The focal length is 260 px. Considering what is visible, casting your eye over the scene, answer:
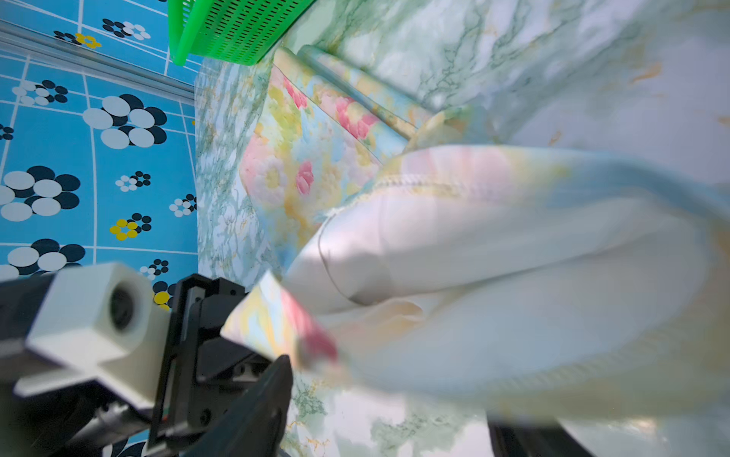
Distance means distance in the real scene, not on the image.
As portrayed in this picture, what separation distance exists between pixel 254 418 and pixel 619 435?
153 mm

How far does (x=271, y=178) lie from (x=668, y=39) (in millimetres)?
340

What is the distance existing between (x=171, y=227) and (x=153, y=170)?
0.146 metres

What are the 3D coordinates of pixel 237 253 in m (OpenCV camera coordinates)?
(-0.248, 0.048, 0.443)

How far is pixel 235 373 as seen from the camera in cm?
15.7

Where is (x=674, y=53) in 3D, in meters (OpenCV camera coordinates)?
(0.125, -0.067, 0.107)

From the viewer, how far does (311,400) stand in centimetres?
27.2

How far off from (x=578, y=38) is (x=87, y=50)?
3.139 ft

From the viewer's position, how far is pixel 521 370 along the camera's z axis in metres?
0.075

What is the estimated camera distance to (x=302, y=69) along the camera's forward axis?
0.263m

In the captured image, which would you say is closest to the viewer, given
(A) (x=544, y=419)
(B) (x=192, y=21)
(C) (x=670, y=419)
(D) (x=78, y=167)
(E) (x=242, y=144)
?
(A) (x=544, y=419)

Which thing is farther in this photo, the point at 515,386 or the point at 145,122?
the point at 145,122

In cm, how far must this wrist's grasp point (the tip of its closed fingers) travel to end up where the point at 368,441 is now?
17.1

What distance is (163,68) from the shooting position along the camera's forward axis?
0.665 metres

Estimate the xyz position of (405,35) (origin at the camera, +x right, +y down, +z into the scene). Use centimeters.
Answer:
(2.0, -13.8, 20.1)

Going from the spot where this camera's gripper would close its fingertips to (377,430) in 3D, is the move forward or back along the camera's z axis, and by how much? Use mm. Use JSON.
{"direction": "forward", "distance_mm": 113}

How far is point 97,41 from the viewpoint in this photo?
0.584m

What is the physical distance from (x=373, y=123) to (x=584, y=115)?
135 millimetres

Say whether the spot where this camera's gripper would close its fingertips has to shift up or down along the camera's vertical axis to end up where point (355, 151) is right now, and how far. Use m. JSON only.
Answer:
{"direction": "up", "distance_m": 0.109}

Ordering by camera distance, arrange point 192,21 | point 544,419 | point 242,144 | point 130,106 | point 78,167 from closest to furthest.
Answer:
point 544,419 < point 192,21 < point 242,144 < point 78,167 < point 130,106

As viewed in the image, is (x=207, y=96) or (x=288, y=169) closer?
(x=288, y=169)

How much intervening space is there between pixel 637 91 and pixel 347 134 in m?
0.185

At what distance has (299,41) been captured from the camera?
306 millimetres

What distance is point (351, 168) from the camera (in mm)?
226

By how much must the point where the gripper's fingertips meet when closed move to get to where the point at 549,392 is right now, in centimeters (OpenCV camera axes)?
(4.6, -0.8, -2.5)

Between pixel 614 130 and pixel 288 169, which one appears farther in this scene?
pixel 288 169

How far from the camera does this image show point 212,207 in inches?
21.65
